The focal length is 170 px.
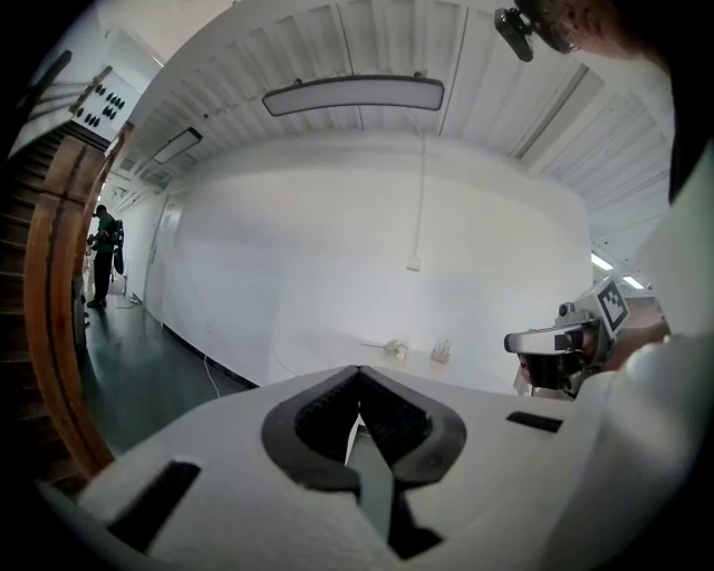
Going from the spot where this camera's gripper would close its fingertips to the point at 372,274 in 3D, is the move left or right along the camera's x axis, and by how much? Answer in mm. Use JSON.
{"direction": "right", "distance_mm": 96}

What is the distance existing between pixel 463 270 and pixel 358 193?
38.56 inches

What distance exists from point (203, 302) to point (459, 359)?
2406 millimetres

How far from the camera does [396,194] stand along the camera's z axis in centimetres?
118.6

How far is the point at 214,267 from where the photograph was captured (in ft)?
4.641

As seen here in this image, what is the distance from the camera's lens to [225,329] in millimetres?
1340

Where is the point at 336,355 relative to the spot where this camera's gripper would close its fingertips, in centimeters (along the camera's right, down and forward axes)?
(-11.2, 30.0, 68.7)

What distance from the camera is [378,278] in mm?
1159

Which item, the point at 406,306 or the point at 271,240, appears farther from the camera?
the point at 271,240

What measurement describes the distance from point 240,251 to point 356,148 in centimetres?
141.9

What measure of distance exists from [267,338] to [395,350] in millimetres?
1025

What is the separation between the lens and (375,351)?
37.58 inches

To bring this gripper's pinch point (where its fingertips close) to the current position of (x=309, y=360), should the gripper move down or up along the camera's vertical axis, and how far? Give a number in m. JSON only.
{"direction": "down", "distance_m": 0.277}

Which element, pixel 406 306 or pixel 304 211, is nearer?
pixel 406 306

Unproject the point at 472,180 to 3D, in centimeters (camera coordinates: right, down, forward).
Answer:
(95.5, -86.8, 110.0)

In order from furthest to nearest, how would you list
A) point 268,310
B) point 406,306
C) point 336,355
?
point 268,310 → point 406,306 → point 336,355

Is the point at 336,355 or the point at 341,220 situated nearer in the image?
the point at 336,355

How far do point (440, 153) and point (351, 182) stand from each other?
0.829 metres

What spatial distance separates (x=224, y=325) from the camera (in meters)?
1.345

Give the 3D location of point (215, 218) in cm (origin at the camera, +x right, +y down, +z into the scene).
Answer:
(-157.2, -74.2, 147.4)

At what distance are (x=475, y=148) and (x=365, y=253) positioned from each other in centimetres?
147.1

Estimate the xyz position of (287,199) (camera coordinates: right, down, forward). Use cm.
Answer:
(-61.7, -75.7, 133.0)

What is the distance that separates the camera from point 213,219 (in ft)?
4.853

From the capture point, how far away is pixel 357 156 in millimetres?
1264

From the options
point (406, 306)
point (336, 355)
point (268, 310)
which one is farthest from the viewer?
point (268, 310)

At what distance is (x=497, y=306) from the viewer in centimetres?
101.4

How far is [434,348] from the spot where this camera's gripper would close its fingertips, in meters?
1.038
